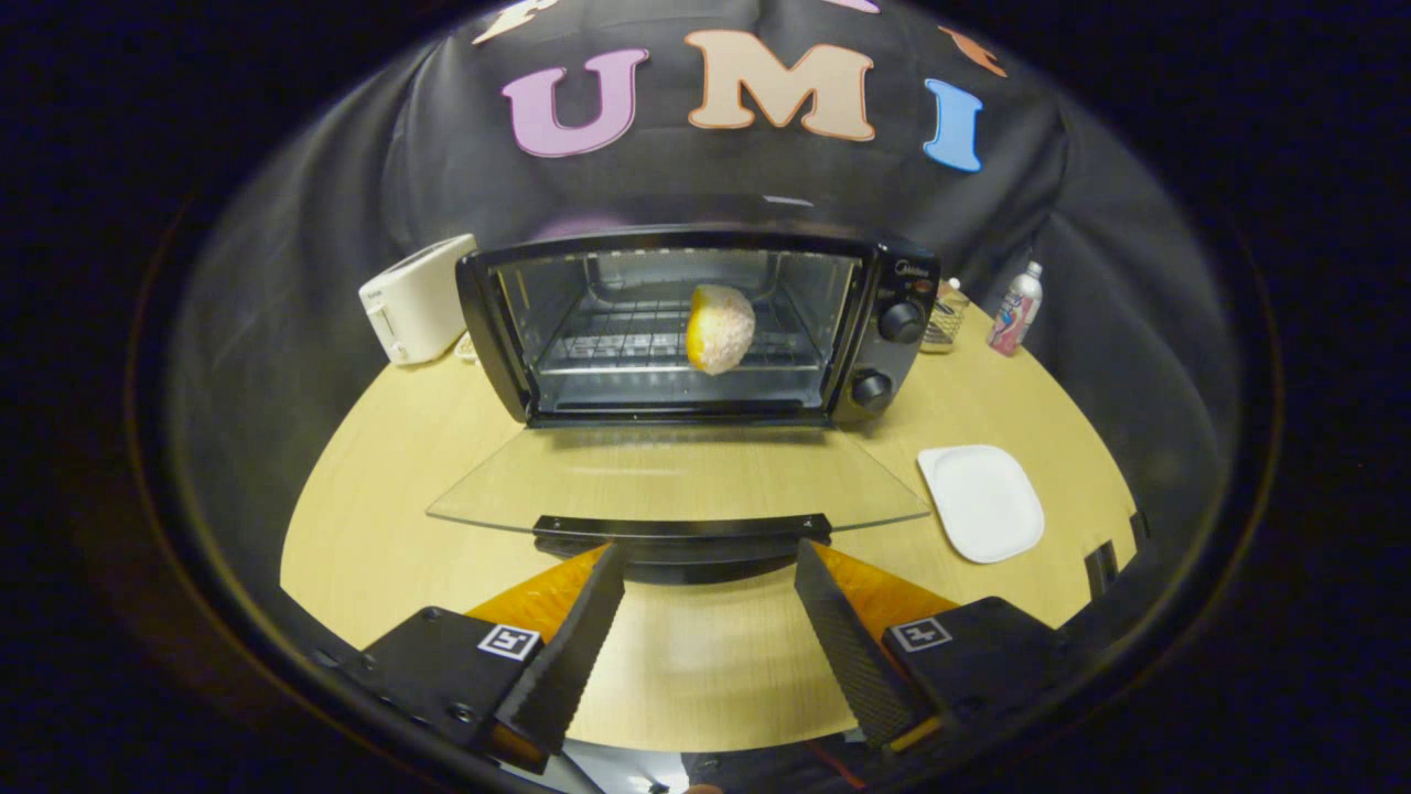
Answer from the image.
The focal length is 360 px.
Width-wise, the bread roll comes in at 4.7 centimeters.
Between the white toaster and the bread roll, the one closer to the camera is the bread roll.
The distance between the camera and the white plate comes out to 26.1 centimeters.
